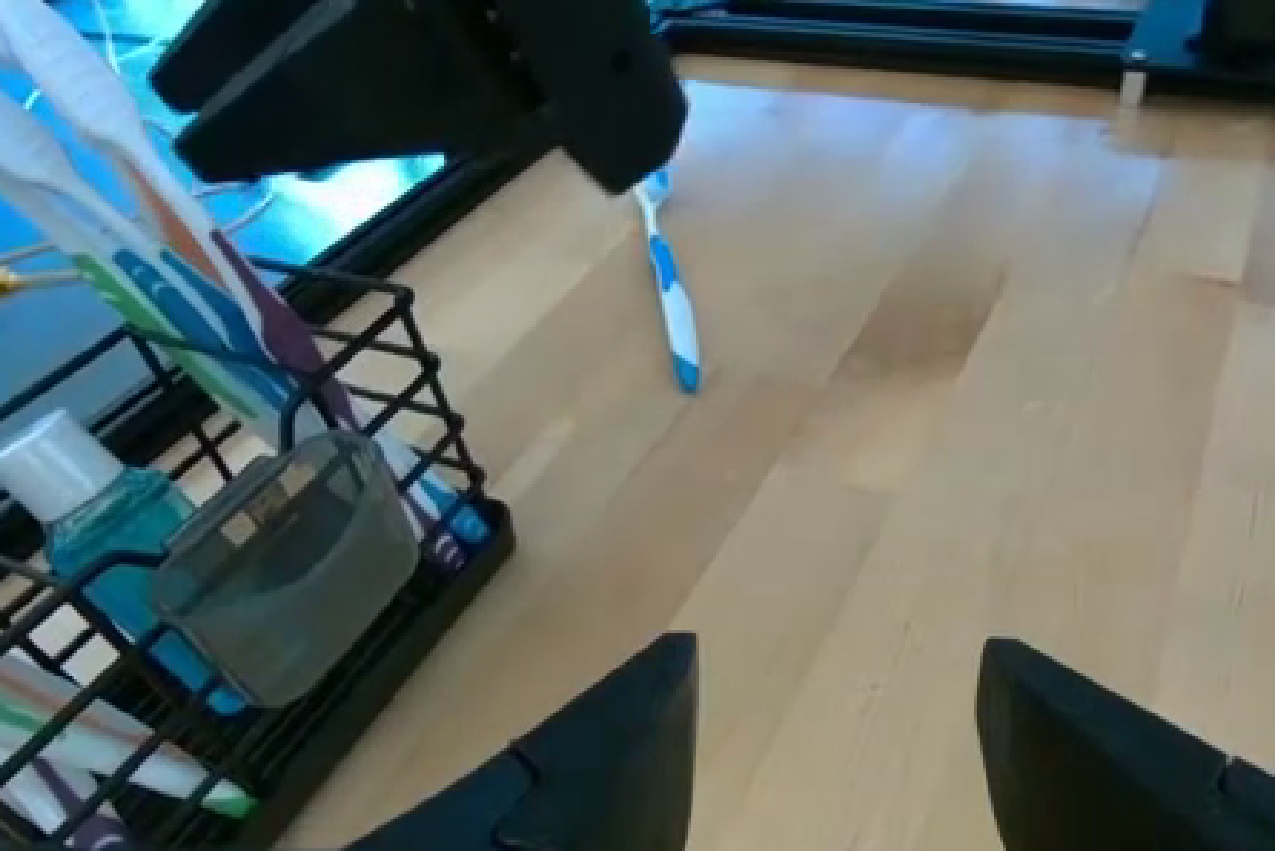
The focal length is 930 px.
Query: Should the camera pan right to bring the white cap near (58,465) to the centre of the shot?
Result: no
Query: Suppose the white cap near (58,465) gets nudged to the left in the picture; would it end up more centred?
Result: no
